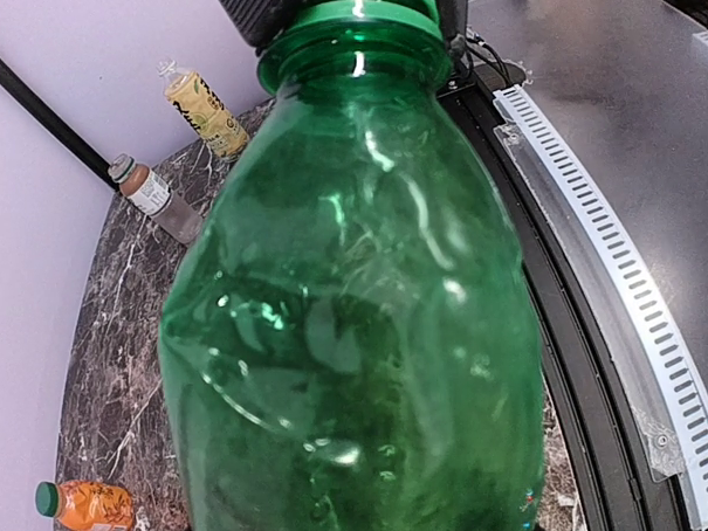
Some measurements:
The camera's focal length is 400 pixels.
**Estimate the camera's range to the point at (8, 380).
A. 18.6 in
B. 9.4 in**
A. 18.6 in

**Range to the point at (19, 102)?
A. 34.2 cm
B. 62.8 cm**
B. 62.8 cm

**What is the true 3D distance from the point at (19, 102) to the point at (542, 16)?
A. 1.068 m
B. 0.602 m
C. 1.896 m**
A. 1.068 m

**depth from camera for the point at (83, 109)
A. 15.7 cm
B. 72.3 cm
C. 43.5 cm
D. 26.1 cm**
B. 72.3 cm

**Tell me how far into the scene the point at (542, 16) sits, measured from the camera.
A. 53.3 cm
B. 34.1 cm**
A. 53.3 cm

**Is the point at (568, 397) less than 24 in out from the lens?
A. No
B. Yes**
B. Yes

